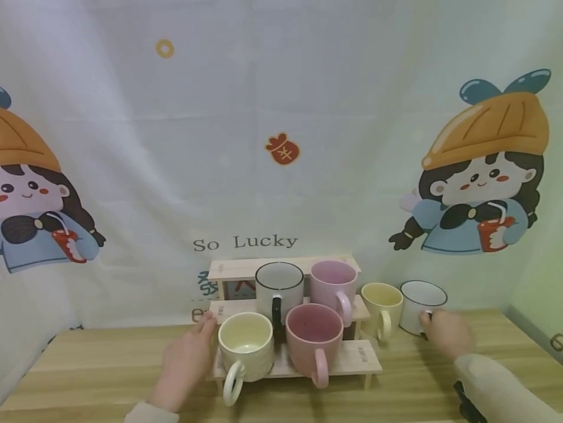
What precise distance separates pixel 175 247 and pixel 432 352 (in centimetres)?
54.7

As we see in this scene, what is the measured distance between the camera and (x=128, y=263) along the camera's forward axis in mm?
601

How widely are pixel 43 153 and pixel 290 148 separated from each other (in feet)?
1.38

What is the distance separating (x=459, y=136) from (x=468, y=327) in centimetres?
35.8

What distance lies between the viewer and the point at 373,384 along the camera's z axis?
54.7cm

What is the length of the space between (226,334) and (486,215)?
546mm

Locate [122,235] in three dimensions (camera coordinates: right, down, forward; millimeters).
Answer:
(-312, 52, 566)

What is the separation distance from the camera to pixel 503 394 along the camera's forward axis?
0.40 metres

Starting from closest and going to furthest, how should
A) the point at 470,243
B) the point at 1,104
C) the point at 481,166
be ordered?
the point at 1,104 → the point at 481,166 → the point at 470,243

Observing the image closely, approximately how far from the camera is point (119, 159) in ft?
1.63

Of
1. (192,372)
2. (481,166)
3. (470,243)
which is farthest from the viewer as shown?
(470,243)

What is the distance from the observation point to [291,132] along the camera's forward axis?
0.52m

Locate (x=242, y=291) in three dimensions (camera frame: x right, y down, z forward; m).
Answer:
(-0.089, 0.200, 0.677)

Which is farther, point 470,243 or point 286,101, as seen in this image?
point 470,243

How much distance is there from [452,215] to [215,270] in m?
0.47

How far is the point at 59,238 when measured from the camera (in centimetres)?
57.1

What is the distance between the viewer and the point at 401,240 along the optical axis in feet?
2.05

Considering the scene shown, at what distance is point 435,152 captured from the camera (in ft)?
1.78

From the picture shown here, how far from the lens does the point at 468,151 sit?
1.760 feet

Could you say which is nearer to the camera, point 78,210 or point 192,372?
point 192,372

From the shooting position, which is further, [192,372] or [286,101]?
[286,101]

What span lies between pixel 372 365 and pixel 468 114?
0.48m

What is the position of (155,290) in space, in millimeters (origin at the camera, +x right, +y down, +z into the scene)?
(-277, 193, 646)
